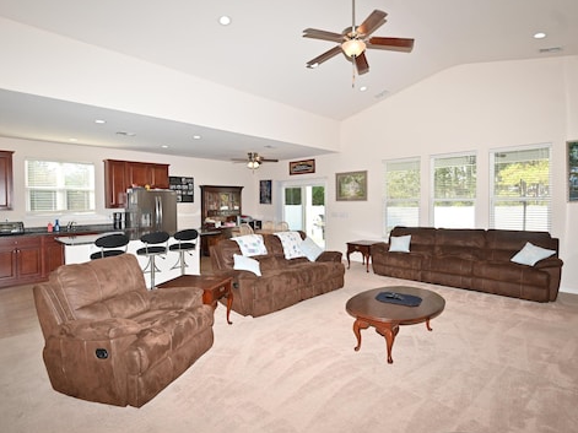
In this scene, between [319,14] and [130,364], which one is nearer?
[130,364]

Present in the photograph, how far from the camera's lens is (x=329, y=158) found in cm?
825

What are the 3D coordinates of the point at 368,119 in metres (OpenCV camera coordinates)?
(1.83, -2.23, 7.31)

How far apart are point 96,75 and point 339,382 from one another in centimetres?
423

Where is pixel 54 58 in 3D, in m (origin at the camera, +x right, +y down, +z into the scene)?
(-2.57, -1.74, 3.54)

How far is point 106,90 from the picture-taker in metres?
3.93

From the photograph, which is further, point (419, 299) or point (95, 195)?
point (95, 195)

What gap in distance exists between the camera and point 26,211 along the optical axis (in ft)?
20.2

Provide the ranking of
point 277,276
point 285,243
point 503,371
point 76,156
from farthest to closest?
1. point 76,156
2. point 285,243
3. point 277,276
4. point 503,371

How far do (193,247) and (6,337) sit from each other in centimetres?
251

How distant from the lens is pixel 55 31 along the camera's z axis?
11.4 feet

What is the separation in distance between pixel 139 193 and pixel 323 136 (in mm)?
4190

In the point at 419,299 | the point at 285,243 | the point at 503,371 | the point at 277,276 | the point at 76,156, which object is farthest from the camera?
the point at 76,156

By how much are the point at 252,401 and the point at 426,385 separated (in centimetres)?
137

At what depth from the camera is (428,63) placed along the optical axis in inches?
214

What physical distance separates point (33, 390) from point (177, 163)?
6.39 meters

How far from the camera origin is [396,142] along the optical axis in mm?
6900

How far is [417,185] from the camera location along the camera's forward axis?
22.0ft

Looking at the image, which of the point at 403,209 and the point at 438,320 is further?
the point at 403,209

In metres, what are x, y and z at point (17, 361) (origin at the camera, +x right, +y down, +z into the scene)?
(-2.54, 1.35, 3.11)

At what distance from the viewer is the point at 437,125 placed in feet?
20.6

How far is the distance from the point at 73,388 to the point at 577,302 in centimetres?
599

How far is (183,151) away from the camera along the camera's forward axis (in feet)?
24.6
